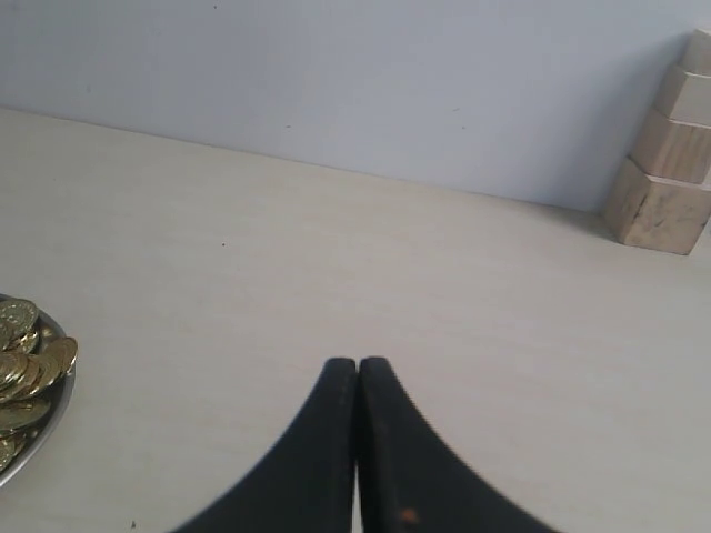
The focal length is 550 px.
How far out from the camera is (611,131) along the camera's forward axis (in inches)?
24.16

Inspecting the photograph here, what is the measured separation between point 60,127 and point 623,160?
657 millimetres

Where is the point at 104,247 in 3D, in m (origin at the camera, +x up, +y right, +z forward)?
(-0.002, -0.211, 0.468)

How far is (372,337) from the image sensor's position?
41.7cm

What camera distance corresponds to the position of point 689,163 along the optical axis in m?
0.564

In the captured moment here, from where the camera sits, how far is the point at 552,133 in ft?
2.039

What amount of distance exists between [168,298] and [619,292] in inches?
15.95

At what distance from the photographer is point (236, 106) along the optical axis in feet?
2.125

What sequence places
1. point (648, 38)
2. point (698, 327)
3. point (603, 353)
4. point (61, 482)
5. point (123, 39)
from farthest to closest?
point (123, 39) → point (648, 38) → point (698, 327) → point (603, 353) → point (61, 482)

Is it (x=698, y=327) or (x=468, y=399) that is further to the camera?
(x=698, y=327)

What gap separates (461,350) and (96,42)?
53.2 centimetres

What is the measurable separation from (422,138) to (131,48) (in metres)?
0.347

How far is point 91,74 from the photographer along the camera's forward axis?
65.2cm

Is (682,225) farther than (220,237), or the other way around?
(682,225)

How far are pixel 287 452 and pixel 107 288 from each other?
1.275 ft

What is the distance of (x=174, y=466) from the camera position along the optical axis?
304mm

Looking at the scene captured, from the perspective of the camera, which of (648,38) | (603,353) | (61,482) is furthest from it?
(648,38)

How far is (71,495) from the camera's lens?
0.927ft

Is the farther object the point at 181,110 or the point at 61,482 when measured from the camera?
the point at 181,110

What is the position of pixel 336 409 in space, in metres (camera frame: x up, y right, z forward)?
(-0.027, -0.003, 0.091)

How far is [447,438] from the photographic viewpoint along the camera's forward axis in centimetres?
34.3

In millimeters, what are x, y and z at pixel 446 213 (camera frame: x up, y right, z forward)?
(35, 103, 613)

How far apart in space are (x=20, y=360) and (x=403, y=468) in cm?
32.7
